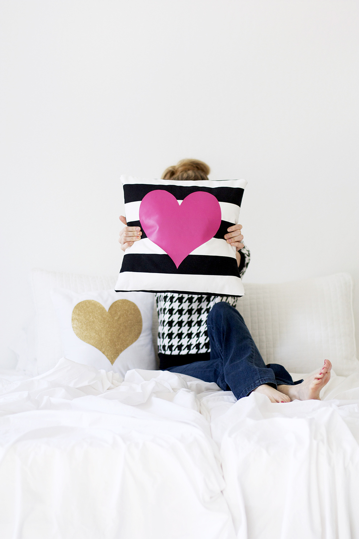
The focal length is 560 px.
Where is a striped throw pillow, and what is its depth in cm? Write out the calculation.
Position in the image: (182, 236)
Edge pixels: (177, 292), (186, 181)
Size in the image = sqrt((186 - 177)^2 + (292 - 181)^2) = 111 px
True size: about 42.0 cm
Depth = focal length * true size / size in the image = 560 * 42.0 / 111 = 211.9 cm
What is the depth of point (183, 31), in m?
2.972
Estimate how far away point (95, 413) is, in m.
1.685
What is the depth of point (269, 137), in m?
3.026
